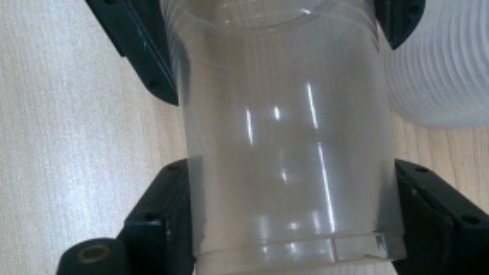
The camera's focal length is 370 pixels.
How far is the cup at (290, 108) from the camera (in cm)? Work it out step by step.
True size: about 4.7 cm
Edge pixels: (186, 123), (385, 96)
Size in the image = sqrt((385 - 186)^2 + (123 - 96)^2) = 201 px
Depth = focal length * true size / size in the image = 370 * 4.7 / 201 = 8.7 cm
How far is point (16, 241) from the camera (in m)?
0.182
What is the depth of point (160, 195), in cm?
8.0
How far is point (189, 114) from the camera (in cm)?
8.8
